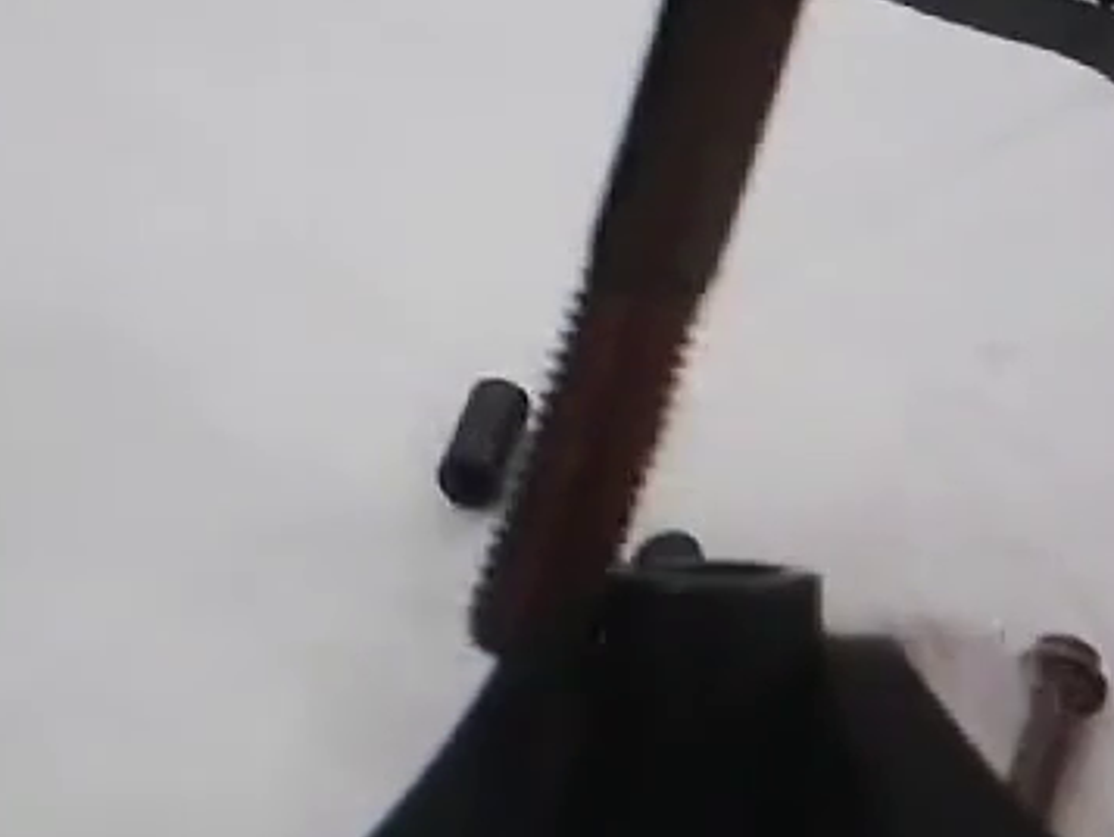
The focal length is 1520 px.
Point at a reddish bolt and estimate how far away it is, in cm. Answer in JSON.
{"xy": [1062, 666], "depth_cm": 33.8}
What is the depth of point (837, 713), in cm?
10.3
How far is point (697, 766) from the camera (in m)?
0.108
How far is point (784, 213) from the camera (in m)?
0.522
